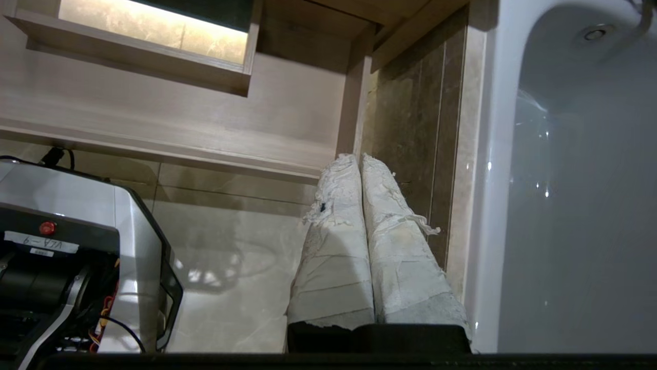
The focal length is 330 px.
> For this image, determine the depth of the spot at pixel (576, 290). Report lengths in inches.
It's roughly 37.3 in from the lens.
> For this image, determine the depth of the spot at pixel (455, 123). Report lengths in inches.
It's roughly 24.4 in from the lens.
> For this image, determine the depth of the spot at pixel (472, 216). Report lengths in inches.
It's roughly 23.3 in from the lens.
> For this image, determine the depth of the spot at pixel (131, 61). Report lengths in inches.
It's roughly 25.7 in from the lens.
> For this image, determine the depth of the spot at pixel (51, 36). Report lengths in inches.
It's roughly 22.8 in from the lens.
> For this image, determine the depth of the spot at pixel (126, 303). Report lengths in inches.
It's roughly 27.4 in from the lens.
